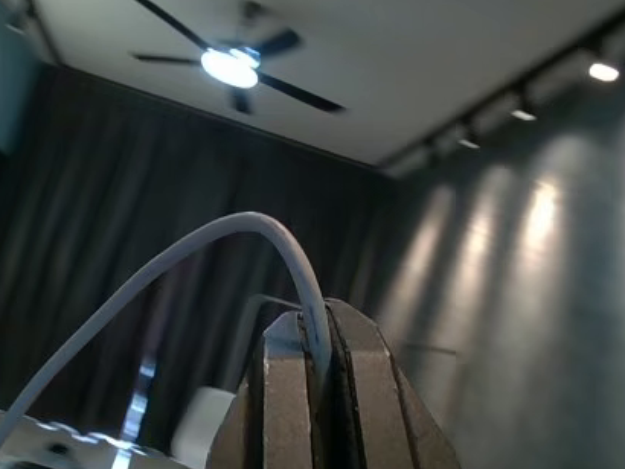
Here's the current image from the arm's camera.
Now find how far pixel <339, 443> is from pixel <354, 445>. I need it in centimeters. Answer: 0.2 cm
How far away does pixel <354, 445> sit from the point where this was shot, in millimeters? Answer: 76 mm
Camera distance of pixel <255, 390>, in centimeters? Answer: 7.1 cm
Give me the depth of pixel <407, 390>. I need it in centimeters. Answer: 8.4 cm
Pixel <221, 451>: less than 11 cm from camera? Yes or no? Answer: yes
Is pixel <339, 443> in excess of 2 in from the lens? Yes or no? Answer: yes
